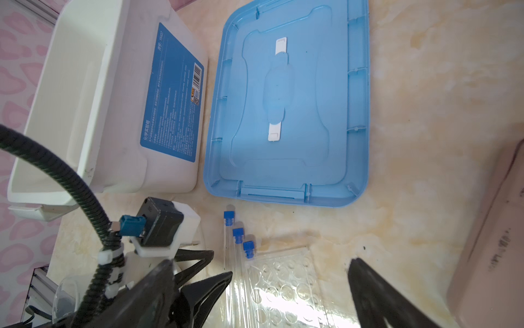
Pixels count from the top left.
Gripper-frame vertical error to the blue lid at (293, 97)?
Answer: Up 48 mm
how far ahead along the gripper direction is the blue lid at (293, 97)
Answer: Approx. 225 mm
L/R offset to the blue lid at (293, 97) from the tips?
Answer: Right 53 mm
